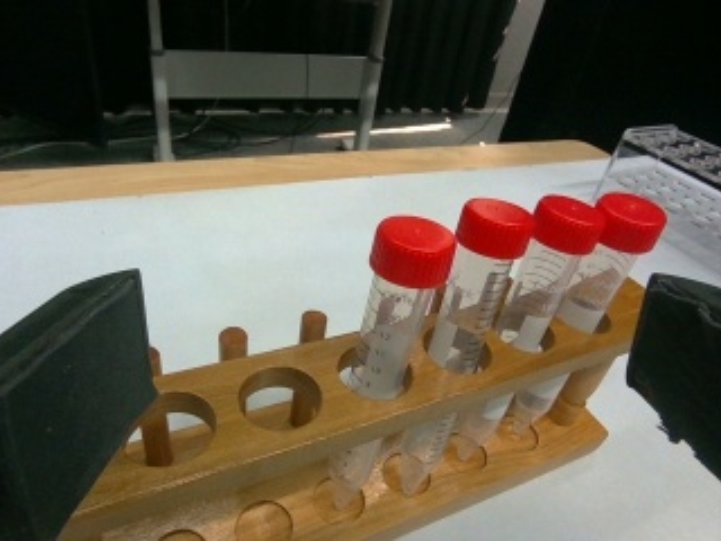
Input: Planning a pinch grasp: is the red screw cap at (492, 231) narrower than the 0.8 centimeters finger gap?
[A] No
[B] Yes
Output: A
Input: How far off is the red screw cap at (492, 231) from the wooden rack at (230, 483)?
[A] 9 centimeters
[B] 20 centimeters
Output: A
